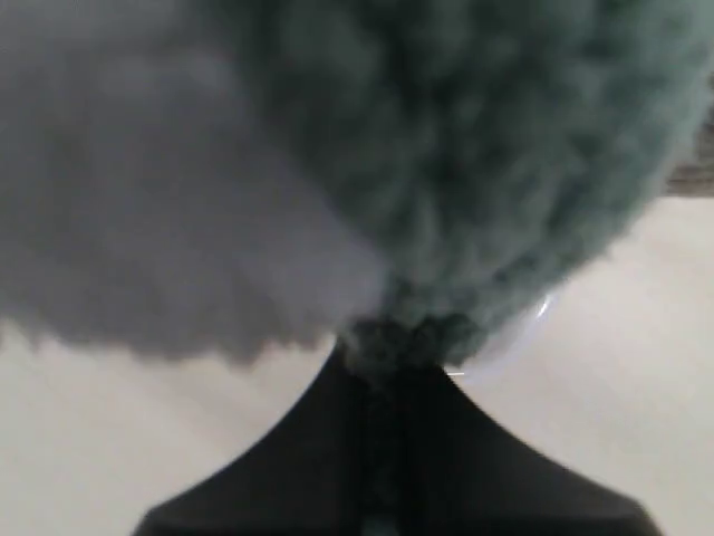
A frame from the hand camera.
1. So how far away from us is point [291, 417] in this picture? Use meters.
0.082 m
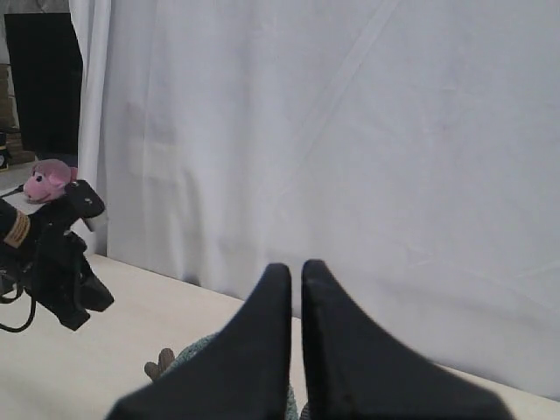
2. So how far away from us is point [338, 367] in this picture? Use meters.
0.065 m
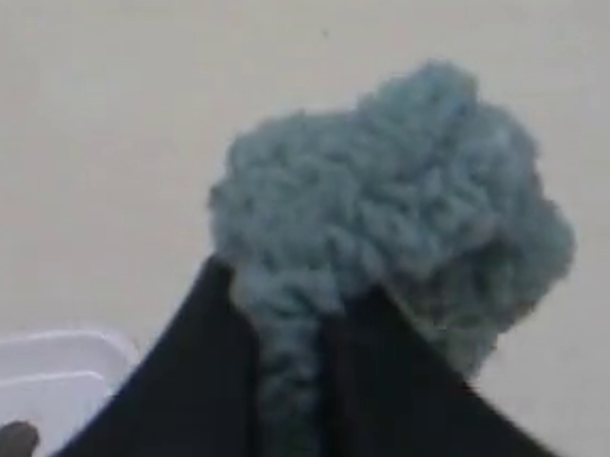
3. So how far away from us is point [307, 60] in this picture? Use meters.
0.528 m
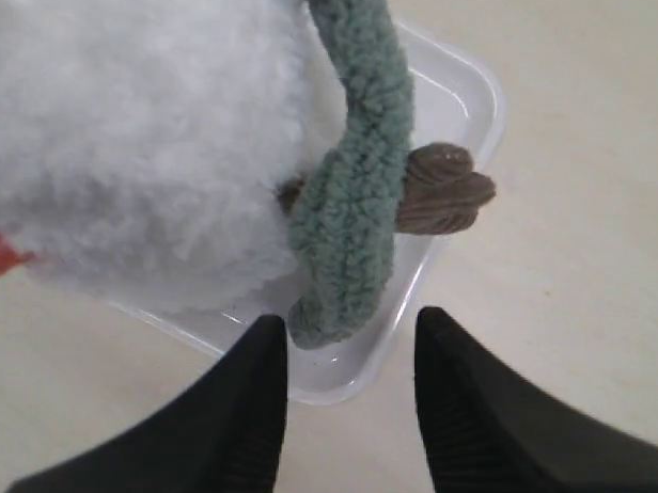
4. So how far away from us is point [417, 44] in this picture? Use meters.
0.277 m
